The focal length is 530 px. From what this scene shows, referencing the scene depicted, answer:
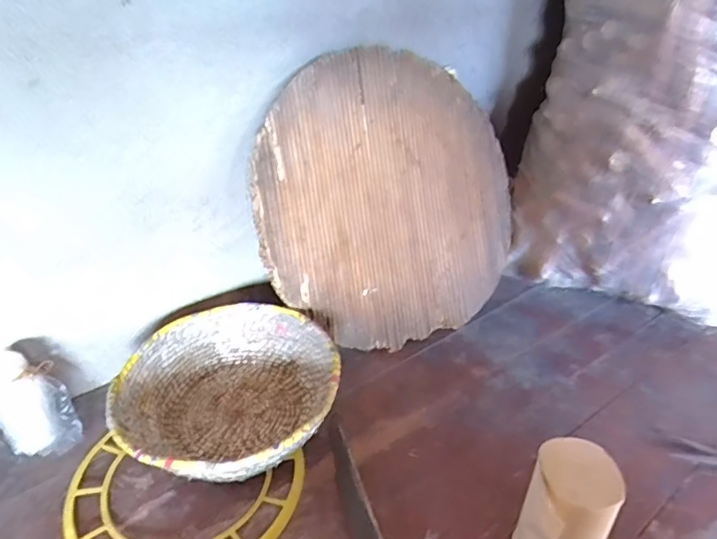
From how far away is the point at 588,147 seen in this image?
2.757 ft

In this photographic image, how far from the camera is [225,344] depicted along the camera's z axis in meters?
0.719

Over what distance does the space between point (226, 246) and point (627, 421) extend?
1.882ft

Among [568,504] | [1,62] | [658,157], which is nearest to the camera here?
[568,504]

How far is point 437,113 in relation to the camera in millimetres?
800

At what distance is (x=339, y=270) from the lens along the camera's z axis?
0.738 meters

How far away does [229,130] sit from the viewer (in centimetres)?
67.1

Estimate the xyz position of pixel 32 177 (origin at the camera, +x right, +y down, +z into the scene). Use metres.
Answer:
(-0.342, -0.096, 0.554)

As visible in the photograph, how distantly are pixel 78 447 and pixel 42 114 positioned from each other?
1.218 feet

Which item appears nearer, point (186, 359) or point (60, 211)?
point (60, 211)

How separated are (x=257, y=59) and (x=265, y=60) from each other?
0.036 feet

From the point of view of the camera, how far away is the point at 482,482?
1.944 feet

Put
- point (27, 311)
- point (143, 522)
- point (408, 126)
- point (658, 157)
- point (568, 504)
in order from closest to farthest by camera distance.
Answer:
point (568, 504) → point (143, 522) → point (27, 311) → point (658, 157) → point (408, 126)

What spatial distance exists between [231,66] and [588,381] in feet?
2.053

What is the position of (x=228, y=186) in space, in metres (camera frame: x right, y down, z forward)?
(-0.174, -0.111, 0.707)

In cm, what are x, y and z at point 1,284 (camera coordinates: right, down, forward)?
(-40.4, 1.7, 59.6)

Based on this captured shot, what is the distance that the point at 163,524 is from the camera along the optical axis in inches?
21.32

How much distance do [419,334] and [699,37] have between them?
0.510 m

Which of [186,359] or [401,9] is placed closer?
[186,359]

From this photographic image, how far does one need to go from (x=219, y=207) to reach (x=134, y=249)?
12.1 cm

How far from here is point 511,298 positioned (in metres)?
0.914

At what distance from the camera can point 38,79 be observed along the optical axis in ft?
1.696

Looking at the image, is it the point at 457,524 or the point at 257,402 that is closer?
the point at 457,524
